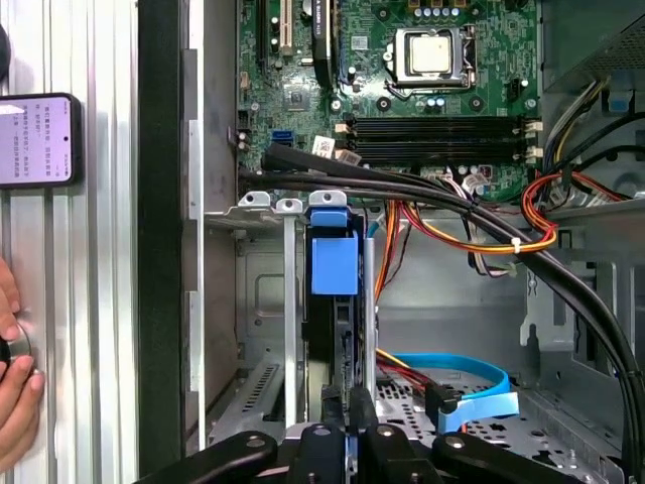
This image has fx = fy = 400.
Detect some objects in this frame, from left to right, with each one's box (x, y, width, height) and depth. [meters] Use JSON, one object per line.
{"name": "black smartphone", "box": [0, 93, 83, 96], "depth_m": 0.336}
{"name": "green motherboard", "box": [238, 0, 301, 201], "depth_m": 0.324}
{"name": "black cable bundle", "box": [243, 158, 402, 325], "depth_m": 0.252}
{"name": "red and yellow wire", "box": [375, 201, 25, 99], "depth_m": 0.266}
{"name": "red and yellow wire", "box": [402, 204, 154, 51], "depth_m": 0.264}
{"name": "red and yellow wire", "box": [522, 172, 101, 62], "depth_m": 0.282}
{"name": "black cable bundle", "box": [544, 112, 101, 63], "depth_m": 0.300}
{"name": "black cable bundle", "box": [573, 145, 72, 27], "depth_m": 0.322}

